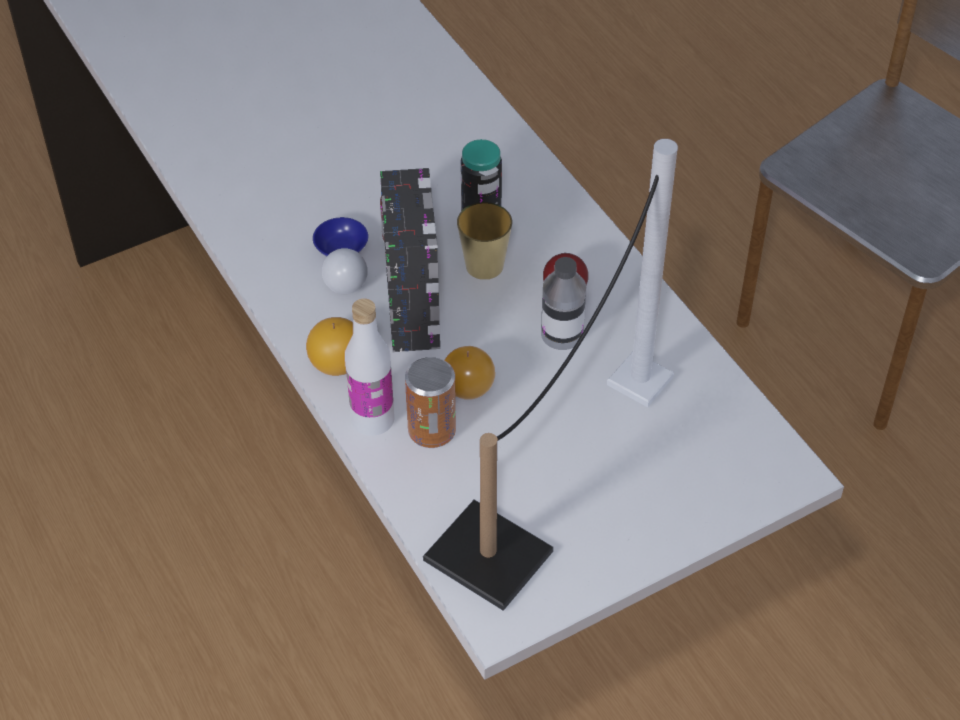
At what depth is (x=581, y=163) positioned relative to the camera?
404.2 cm

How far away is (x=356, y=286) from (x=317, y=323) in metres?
0.12

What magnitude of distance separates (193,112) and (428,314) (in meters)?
0.64

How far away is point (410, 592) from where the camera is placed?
3.28m

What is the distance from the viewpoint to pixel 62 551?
334.4cm

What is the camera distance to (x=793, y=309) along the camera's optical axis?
3.75m

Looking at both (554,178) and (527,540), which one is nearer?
(527,540)

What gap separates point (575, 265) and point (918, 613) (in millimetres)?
1297

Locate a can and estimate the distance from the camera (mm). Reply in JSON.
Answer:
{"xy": [430, 402], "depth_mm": 2245}

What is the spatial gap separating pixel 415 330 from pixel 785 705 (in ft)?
3.87

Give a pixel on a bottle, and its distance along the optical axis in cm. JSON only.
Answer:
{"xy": [369, 373], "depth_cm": 223.9}

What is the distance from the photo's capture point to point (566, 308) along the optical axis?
2370mm

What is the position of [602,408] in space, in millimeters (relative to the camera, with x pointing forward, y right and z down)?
(2371, 170, 67)

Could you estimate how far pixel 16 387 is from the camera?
11.842 ft

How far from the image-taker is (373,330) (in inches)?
86.73

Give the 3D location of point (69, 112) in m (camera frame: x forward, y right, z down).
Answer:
(3.515, -0.844, -0.509)

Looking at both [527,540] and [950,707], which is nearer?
[527,540]

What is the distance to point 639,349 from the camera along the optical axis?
2.33m
